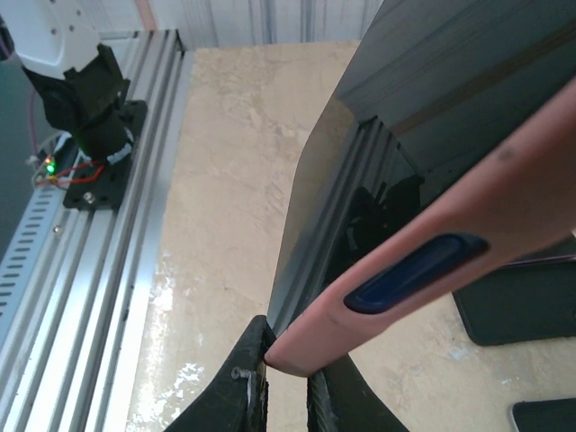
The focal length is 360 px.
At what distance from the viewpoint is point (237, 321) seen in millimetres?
352

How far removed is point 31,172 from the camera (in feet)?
1.562

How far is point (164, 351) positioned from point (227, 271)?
0.099 m

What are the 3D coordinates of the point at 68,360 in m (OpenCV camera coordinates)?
(-0.208, 0.141, 0.337)

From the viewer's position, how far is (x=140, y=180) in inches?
18.24

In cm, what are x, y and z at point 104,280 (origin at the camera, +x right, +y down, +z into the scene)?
(-19.7, 7.3, 38.4)

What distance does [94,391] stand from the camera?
1.056ft

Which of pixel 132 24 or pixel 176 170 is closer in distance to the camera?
pixel 176 170

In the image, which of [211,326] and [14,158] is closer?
[211,326]

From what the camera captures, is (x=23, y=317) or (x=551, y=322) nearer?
(x=551, y=322)

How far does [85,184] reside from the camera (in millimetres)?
449

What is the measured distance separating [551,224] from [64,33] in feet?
1.337

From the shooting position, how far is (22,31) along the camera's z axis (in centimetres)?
31.9

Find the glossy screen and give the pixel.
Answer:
(405,135)

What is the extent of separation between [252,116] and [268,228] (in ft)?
0.651

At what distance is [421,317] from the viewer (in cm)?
34.9

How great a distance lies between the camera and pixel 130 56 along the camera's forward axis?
626mm

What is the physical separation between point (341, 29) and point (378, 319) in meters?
0.730
